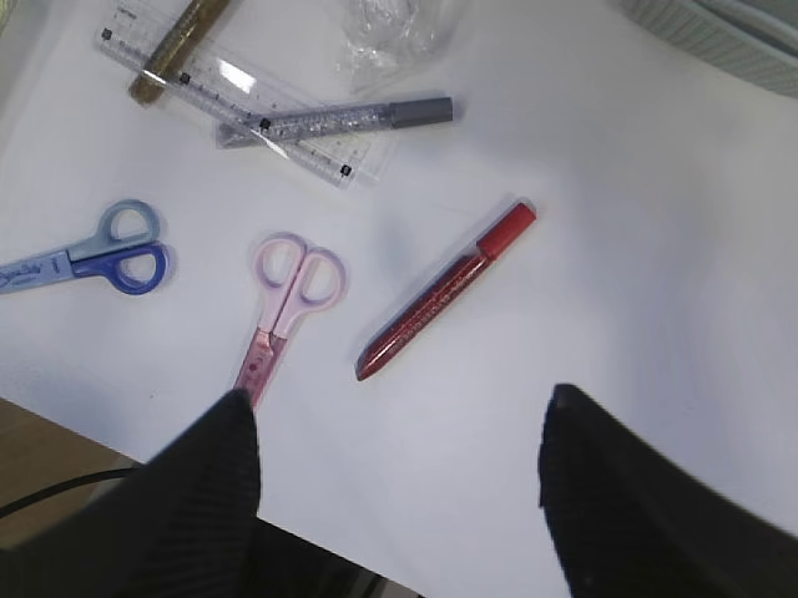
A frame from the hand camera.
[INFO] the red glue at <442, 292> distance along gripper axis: 7.6 in
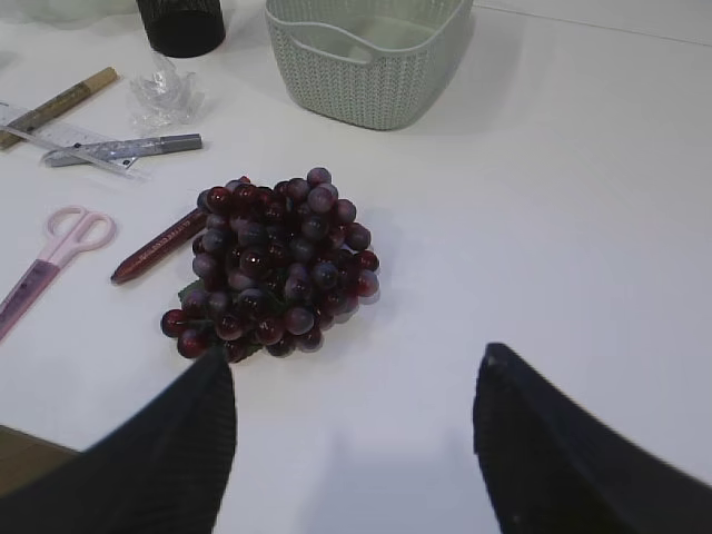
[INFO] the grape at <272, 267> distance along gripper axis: 8.2 in
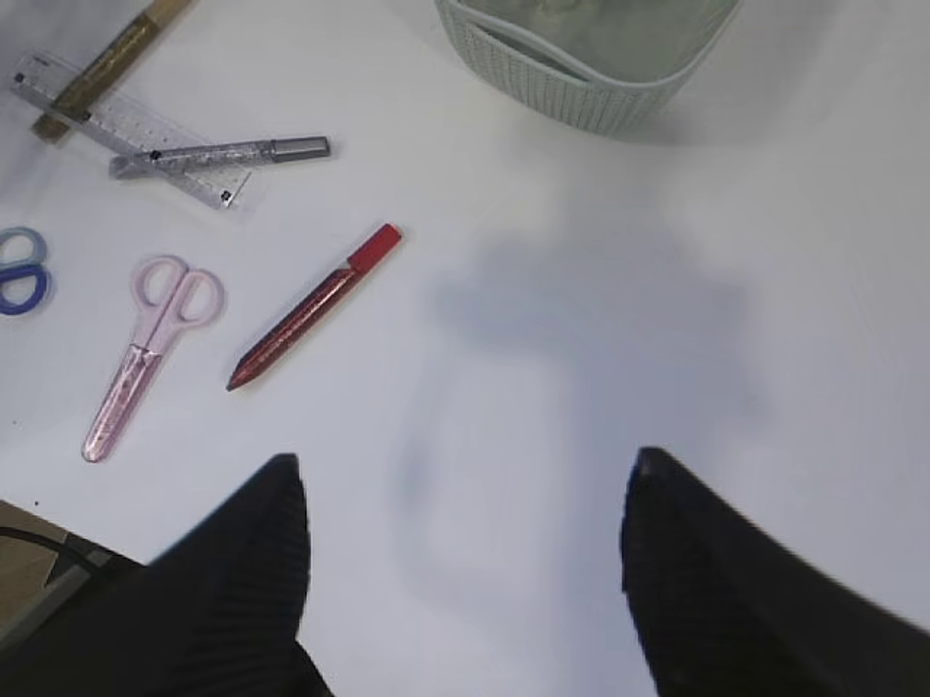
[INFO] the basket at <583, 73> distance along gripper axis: 10.0 in
